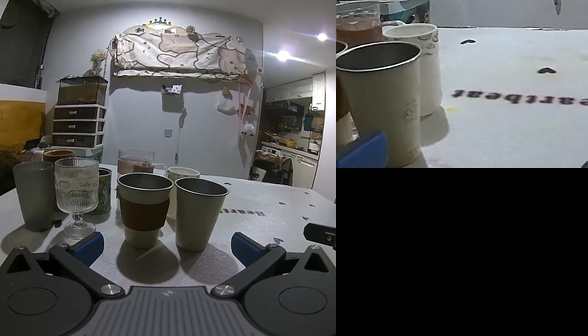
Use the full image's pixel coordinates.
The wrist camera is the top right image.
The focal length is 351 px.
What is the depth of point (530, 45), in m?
0.666
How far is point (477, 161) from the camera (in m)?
0.322
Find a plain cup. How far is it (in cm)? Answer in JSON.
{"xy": [382, 101], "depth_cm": 28.3}
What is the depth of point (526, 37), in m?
0.726
